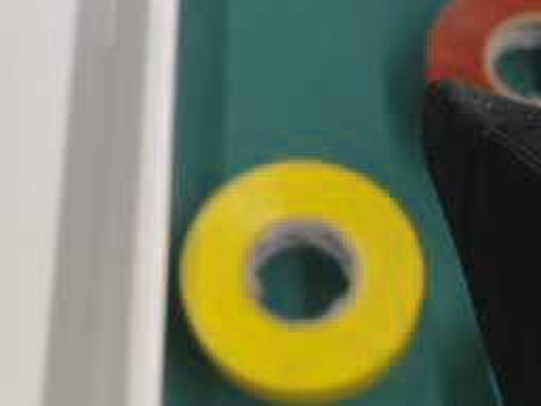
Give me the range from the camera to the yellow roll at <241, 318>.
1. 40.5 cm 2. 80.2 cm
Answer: 1
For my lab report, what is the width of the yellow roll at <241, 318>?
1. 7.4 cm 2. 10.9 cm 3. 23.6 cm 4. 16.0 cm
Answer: 1
